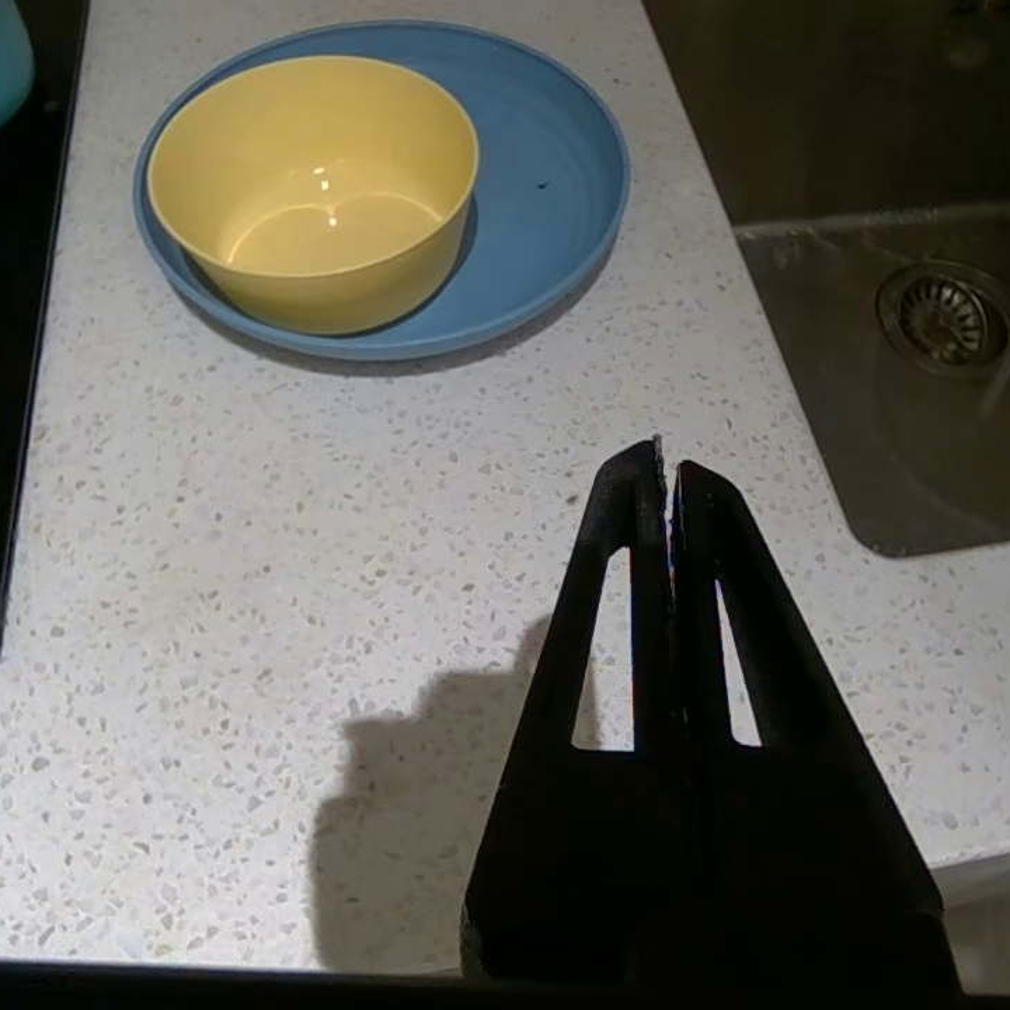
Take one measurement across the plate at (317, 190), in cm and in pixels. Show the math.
Physical span ≈ 18.4 cm
Endpoints: (135, 190), (627, 190)
Apparent span = 627 - 135 = 492 px
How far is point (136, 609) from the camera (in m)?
0.29
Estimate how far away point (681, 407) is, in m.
0.34
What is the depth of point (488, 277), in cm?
36.2
